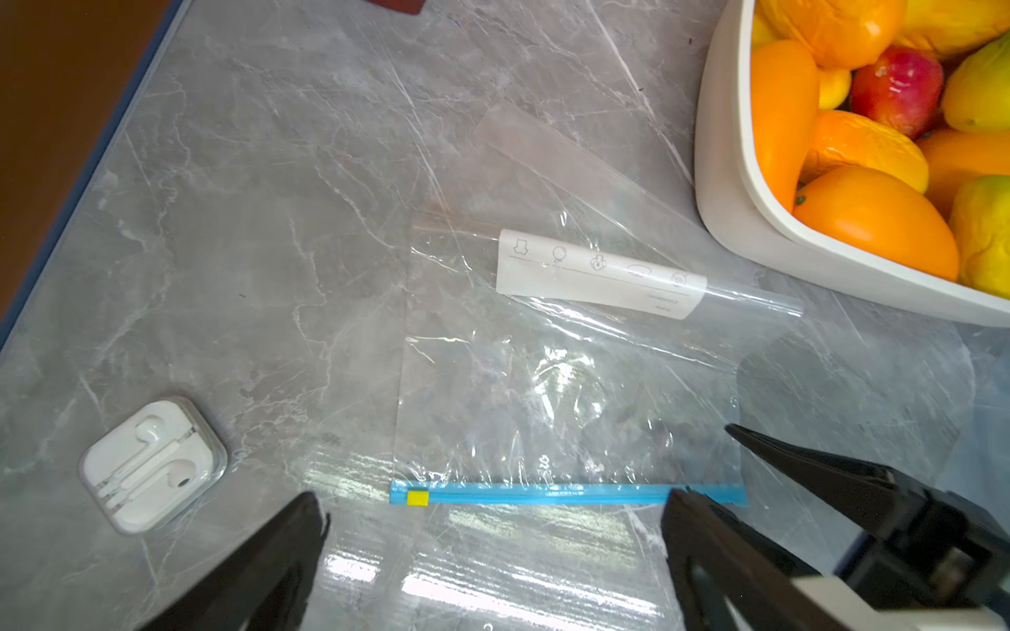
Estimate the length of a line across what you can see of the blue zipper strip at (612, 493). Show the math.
Real span ≈ 26.6 cm
Edges: (390, 492), (746, 494)
Span in the image = √((746 - 390)² + (494 - 492)²) = 356 px
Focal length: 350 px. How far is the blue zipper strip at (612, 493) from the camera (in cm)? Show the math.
Distance = focal length × real span / span in the image = 350 × 26.6 / 356 = 26.2 cm
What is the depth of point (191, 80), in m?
0.27
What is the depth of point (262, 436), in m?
0.23
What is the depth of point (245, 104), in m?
0.27
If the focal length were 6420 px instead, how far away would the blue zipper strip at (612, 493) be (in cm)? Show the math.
Distance = focal length × real span / span in the image = 6420 × 26.6 / 356 = 479.7 cm
